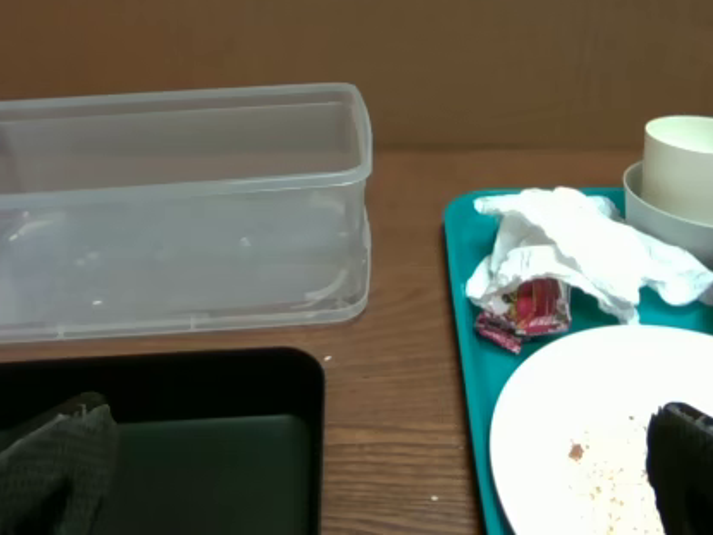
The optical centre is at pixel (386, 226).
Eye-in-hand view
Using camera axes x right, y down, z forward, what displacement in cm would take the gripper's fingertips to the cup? (22.3, -6.3, 28.9)
